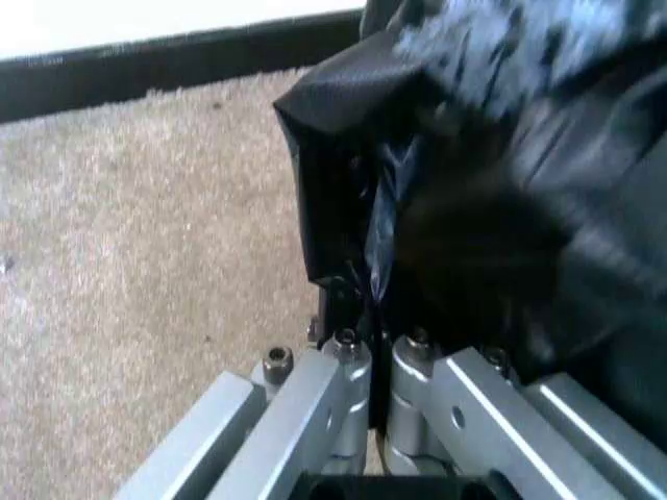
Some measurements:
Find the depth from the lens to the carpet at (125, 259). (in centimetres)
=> 32.2 centimetres, roughly.
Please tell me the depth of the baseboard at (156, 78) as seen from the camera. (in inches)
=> 15.2 inches or so.
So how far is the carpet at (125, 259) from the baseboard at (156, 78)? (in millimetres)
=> I'd say 168 millimetres.
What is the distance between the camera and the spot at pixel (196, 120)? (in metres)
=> 0.389 metres from the camera.
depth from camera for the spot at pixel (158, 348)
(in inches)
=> The spot at pixel (158, 348) sits about 11.6 inches away.
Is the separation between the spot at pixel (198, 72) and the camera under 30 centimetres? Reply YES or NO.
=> NO
